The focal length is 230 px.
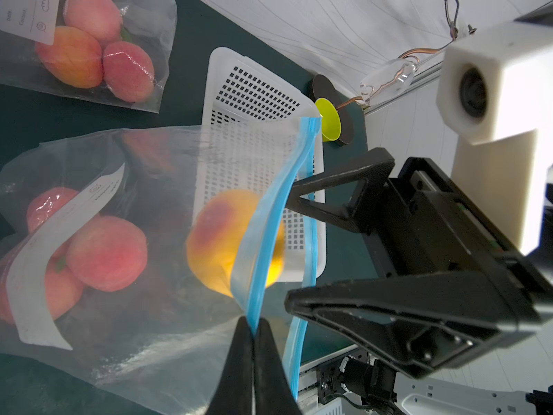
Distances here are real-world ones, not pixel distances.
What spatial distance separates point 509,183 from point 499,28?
5.9cm

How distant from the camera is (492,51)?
0.086 m

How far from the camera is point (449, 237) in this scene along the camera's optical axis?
0.418 feet

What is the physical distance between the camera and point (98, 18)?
28.2 centimetres

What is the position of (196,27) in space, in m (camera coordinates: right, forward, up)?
(-0.169, 0.460, 0.351)

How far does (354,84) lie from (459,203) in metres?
0.802

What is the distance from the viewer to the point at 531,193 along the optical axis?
0.103 metres

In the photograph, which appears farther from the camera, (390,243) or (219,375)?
(219,375)

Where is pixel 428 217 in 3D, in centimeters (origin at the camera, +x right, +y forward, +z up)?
(8.3, 13.6, -0.5)

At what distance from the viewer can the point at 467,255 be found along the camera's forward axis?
12.0 centimetres

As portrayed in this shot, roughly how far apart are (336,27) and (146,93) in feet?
1.723

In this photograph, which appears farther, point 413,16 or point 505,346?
point 413,16

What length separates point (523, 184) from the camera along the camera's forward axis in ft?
0.345

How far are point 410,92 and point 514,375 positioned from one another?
0.790 m

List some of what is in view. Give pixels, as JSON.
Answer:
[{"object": "zip-top bag", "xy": [143, 315]}]

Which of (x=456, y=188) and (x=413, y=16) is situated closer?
(x=456, y=188)

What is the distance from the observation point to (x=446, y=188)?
14.9cm

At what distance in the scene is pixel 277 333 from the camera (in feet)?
1.135
